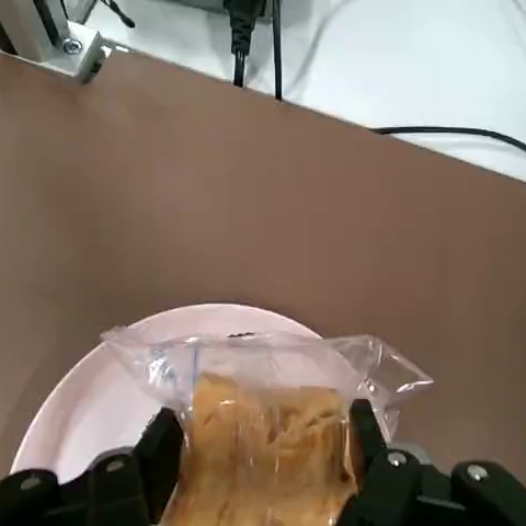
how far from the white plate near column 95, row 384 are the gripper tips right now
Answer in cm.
11.3 centimetres
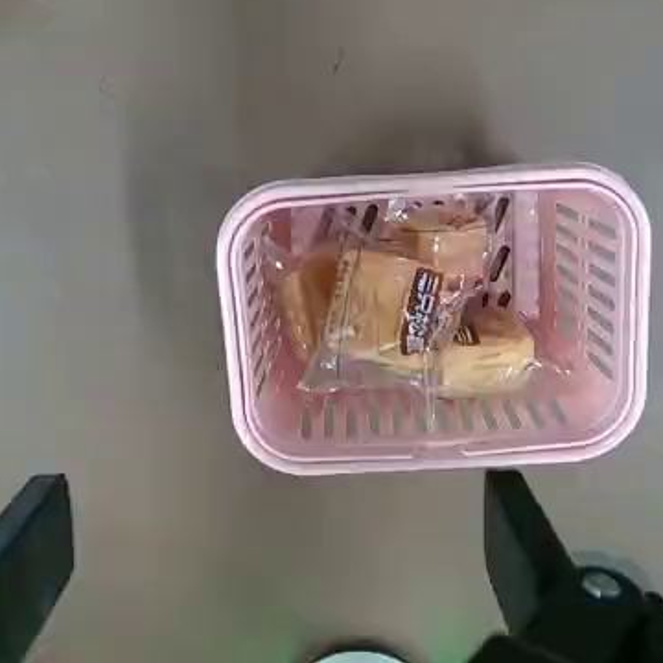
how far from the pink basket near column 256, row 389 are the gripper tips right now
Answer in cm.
34.0 centimetres
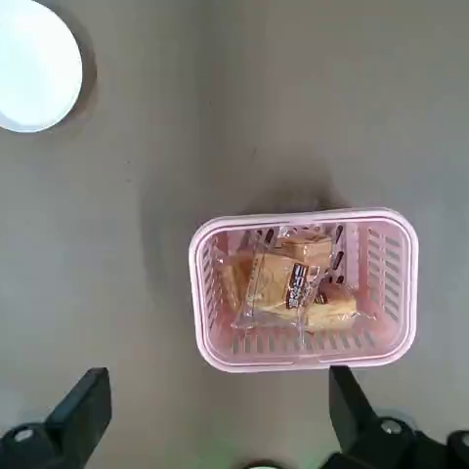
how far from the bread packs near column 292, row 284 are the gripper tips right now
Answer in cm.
32.6 centimetres
